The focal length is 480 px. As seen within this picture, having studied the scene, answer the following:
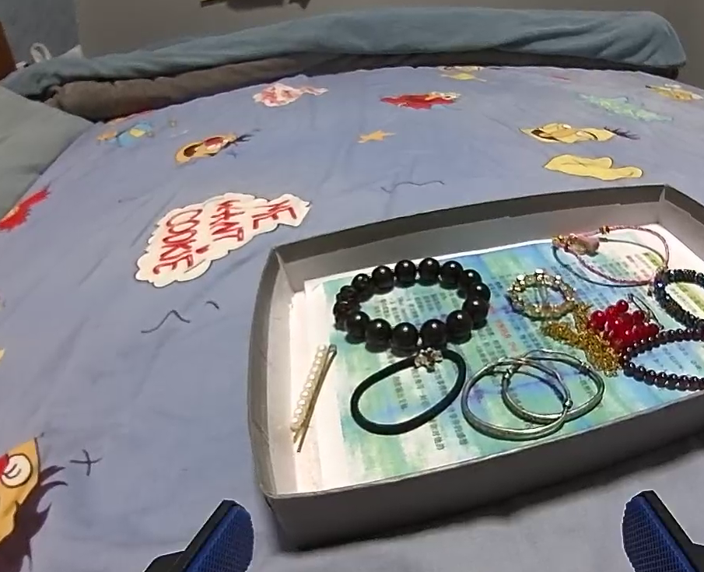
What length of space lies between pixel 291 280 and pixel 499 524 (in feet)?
0.677

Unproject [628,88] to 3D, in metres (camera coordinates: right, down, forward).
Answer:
(0.541, -0.441, 0.819)

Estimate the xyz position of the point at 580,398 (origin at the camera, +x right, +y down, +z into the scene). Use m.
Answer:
(0.104, 0.050, 0.197)

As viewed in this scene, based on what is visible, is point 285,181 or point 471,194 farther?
point 285,181

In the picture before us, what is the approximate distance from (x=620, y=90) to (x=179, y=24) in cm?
198.9

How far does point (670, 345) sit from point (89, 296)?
0.408 meters

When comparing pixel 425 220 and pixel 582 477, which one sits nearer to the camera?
pixel 582 477

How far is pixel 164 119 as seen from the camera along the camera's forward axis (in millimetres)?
878

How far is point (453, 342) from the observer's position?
244mm

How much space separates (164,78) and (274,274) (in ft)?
3.277

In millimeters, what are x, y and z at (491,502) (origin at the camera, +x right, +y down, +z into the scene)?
(50, 79, 158)

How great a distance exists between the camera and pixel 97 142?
0.815m

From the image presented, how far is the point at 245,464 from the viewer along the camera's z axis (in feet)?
0.653

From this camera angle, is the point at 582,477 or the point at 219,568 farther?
the point at 582,477

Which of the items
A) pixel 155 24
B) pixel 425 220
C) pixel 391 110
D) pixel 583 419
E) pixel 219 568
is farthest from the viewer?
pixel 155 24

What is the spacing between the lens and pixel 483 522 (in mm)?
153

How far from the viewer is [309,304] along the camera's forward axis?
29.5 centimetres

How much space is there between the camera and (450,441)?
7.53 inches

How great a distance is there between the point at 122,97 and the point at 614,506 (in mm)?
1251

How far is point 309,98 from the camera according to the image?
2.751 feet

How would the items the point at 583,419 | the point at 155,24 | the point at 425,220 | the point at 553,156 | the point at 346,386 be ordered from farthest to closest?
the point at 155,24 → the point at 553,156 → the point at 425,220 → the point at 346,386 → the point at 583,419

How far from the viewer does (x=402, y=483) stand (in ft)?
0.472

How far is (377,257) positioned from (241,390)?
0.126 meters
